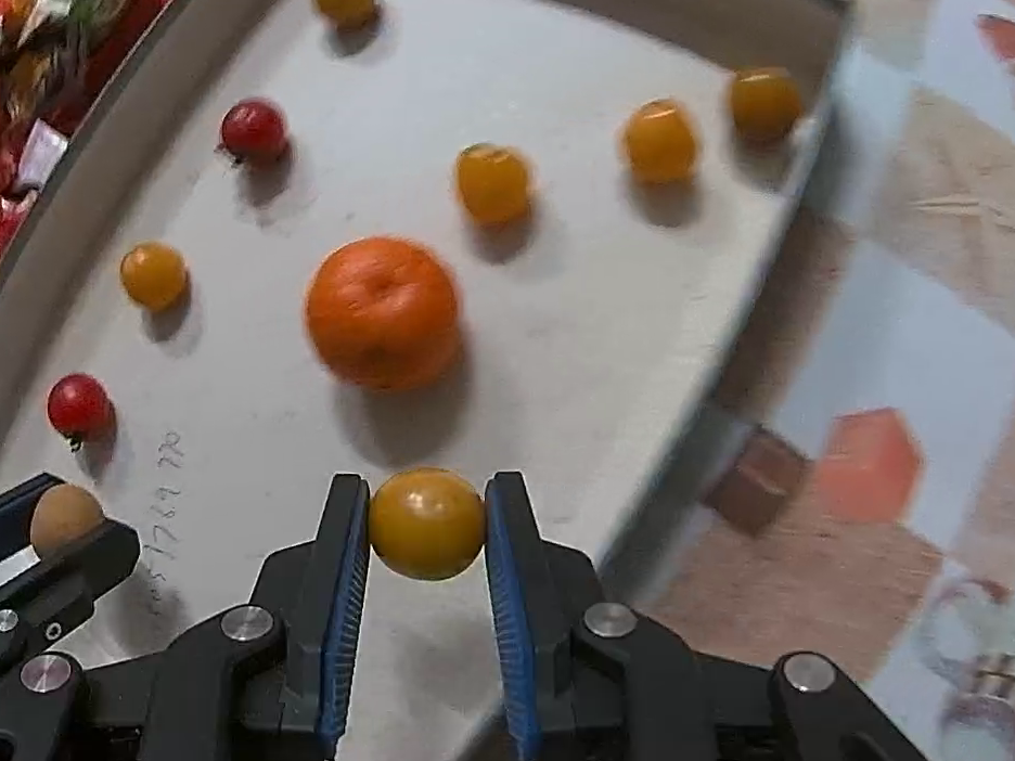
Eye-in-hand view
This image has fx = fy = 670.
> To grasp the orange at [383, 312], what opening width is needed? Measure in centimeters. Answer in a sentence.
A gripper closing on the orange at [383, 312] needs an opening of about 3.8cm.
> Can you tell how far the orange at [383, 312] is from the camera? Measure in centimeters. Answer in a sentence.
From the viewpoint of this photo, the orange at [383, 312] is 15.1cm away.
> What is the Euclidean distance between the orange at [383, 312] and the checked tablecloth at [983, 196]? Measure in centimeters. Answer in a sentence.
The direct distance between the orange at [383, 312] and the checked tablecloth at [983, 196] works out to 18.0cm.
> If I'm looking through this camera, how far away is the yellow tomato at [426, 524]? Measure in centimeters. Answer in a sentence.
The camera sees the yellow tomato at [426, 524] at a depth of 11.1cm.
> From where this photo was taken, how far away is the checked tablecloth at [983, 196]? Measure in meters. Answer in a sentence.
From the lens, the checked tablecloth at [983, 196] is about 0.144m away.
